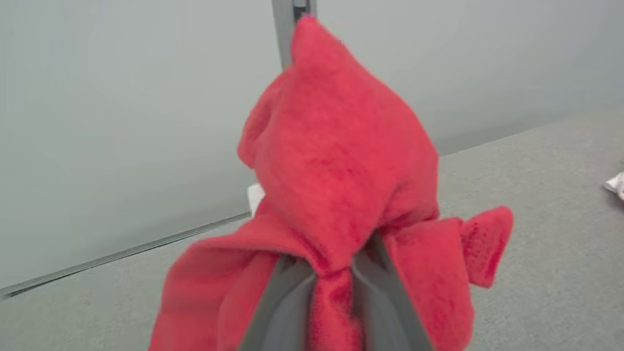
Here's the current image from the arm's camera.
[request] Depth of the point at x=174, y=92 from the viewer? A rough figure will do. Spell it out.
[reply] Fifty-seven centimetres
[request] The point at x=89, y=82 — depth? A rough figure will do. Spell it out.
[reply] Fifty-three centimetres
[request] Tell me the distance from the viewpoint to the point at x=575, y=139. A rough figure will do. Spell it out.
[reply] Forty-eight centimetres
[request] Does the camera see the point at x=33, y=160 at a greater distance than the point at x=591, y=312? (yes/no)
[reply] Yes
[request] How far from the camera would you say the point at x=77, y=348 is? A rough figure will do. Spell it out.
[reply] Thirty-three centimetres
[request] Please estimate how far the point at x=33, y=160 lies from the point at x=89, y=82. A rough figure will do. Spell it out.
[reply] Seventeen centimetres
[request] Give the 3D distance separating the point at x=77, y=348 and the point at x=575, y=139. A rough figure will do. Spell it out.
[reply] Sixty-six centimetres
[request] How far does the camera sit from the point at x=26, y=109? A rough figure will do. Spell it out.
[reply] Fifty-three centimetres
